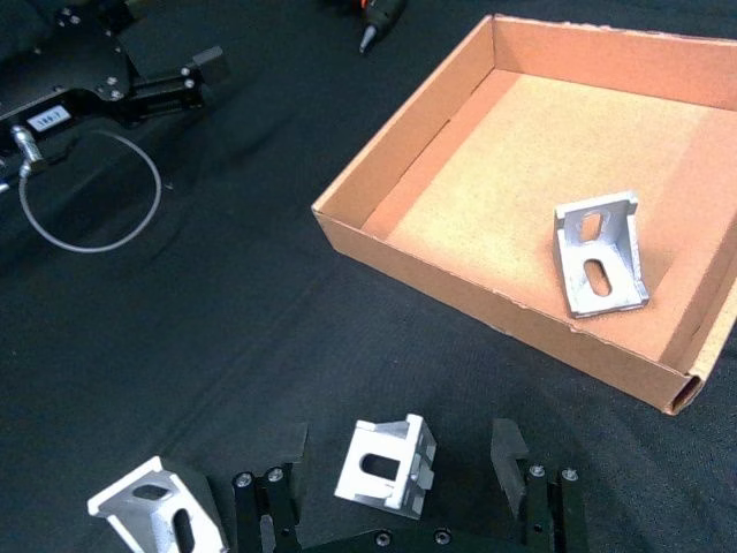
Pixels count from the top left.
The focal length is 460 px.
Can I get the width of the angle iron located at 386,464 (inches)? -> Approx. 1.6 in.
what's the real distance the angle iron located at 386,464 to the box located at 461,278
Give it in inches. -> Approx. 3.7 in.
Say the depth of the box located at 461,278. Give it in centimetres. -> Approx. 21.3 cm.
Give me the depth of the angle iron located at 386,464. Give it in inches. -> Approx. 8.4 in.
